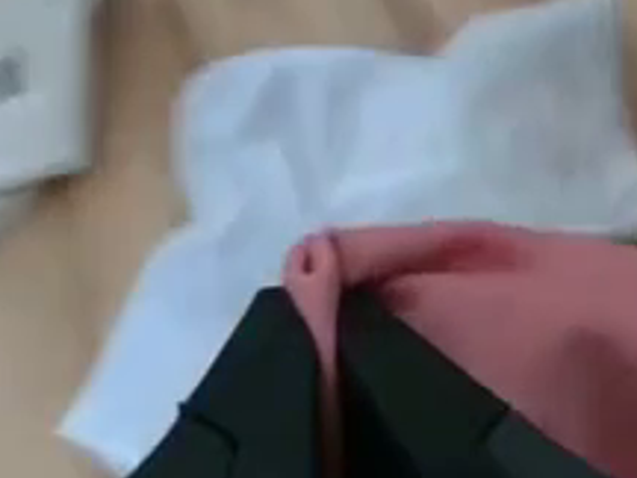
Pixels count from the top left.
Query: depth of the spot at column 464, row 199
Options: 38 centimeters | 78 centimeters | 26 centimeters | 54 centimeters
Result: 38 centimeters
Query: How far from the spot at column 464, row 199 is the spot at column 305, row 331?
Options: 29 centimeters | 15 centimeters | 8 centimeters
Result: 29 centimeters
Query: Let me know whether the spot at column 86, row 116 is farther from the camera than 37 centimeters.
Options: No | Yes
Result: Yes
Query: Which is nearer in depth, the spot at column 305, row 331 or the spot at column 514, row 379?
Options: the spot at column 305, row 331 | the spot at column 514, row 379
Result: the spot at column 305, row 331
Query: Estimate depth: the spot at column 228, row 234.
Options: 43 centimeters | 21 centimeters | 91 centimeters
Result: 43 centimeters
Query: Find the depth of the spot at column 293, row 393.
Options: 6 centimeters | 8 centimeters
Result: 8 centimeters
